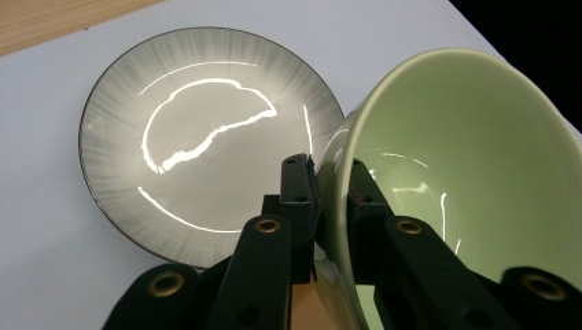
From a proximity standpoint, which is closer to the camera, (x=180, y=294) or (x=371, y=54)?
(x=180, y=294)

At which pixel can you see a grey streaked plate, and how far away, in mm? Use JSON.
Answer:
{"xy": [199, 129], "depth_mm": 225}

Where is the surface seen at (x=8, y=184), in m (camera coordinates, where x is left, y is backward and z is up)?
(0.174, -0.183, -0.012)

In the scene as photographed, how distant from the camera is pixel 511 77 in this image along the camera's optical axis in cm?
10.1

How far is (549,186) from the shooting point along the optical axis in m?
0.11

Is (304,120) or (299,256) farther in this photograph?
(304,120)

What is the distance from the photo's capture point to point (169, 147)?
0.21 m

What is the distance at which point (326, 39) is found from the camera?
1.008ft

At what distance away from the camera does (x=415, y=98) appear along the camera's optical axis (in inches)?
4.66

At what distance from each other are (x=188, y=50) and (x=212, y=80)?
0.03m

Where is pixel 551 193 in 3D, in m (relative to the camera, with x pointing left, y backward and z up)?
(-0.098, -0.112, -0.010)

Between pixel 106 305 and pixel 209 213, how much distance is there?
79 millimetres

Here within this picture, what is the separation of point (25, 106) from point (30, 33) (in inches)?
3.16

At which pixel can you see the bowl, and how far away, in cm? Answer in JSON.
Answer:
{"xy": [466, 158], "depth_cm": 14.0}

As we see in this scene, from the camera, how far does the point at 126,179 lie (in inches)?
7.61

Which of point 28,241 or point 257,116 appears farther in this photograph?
point 257,116

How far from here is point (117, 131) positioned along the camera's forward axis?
19.9 cm

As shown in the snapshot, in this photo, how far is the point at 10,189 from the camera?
18.2cm

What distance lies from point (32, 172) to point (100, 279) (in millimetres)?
82
